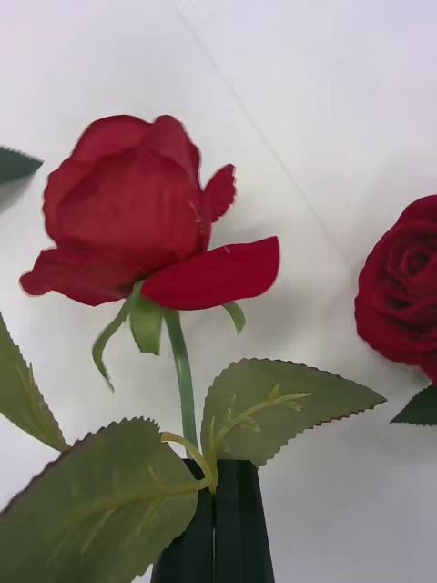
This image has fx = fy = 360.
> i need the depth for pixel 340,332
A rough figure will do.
about 8 inches
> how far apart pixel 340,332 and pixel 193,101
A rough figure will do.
about 6 inches
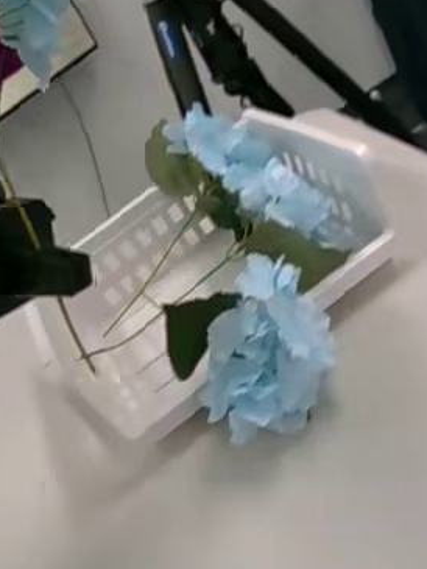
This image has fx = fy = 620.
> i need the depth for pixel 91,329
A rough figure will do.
about 31 inches
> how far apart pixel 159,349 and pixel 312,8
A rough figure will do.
about 74 inches
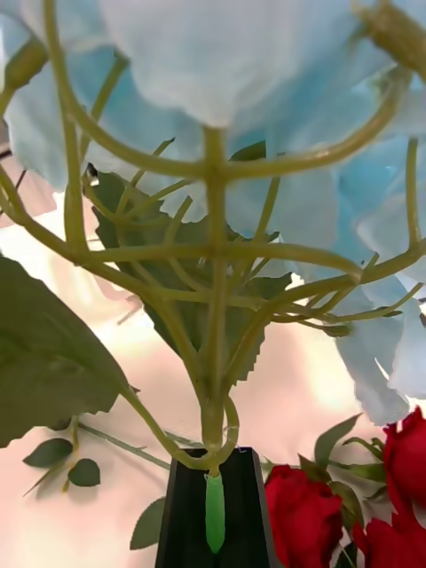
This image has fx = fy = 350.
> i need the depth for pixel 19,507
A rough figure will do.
about 14 inches
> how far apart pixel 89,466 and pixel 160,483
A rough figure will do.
about 3 inches
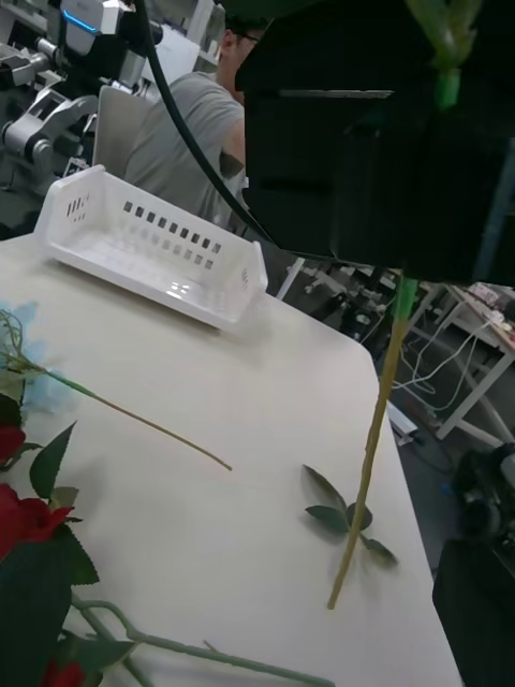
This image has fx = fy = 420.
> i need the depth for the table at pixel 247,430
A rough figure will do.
about 22 inches
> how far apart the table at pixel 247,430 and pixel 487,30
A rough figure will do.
about 20 inches
